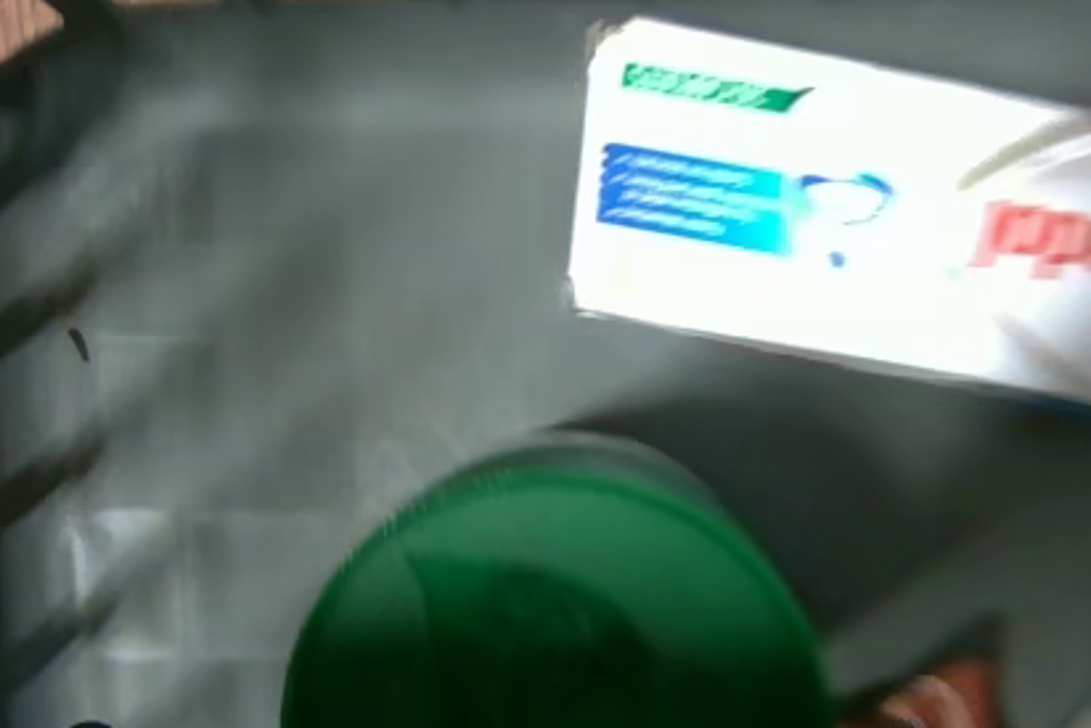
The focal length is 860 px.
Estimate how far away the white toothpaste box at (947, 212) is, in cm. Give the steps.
True size ≈ 5.3 cm
Edges: (920, 376), (969, 87)
Apparent size = √((969 − 920)² + (376 − 87)²) = 293 px
Distance from the camera = focal length × true size ÷ apparent size = 860 × 5.3 ÷ 293 = 15.6 cm
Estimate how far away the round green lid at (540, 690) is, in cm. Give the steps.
True size ≈ 6.3 cm
Edges: (284, 690), (827, 690)
Apparent size = 827 − 284 = 543 px
Distance from the camera = focal length × true size ÷ apparent size = 860 × 6.3 ÷ 543 = 10.0 cm
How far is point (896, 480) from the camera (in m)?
0.177
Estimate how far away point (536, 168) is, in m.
0.176
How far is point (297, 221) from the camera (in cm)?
18.1
